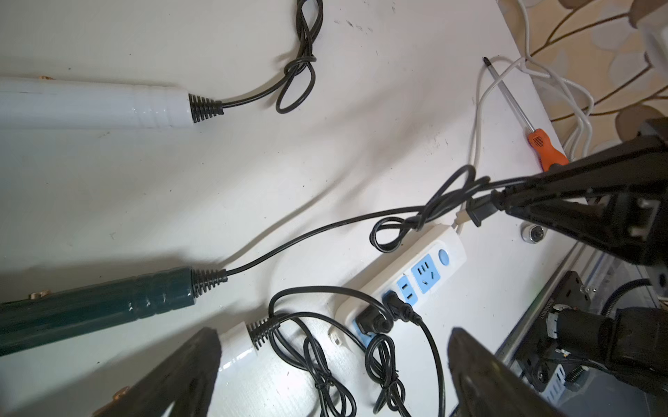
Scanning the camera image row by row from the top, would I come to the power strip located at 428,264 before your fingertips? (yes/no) Yes.
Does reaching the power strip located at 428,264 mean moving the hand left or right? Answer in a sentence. Compared with the jaws, the power strip located at 428,264 is off to the right.
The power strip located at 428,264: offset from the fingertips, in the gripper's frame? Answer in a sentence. The hand-frame displacement from the fingertips to the power strip located at 428,264 is 116 mm right, 97 mm down and 161 mm forward.
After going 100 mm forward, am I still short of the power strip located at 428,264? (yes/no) yes
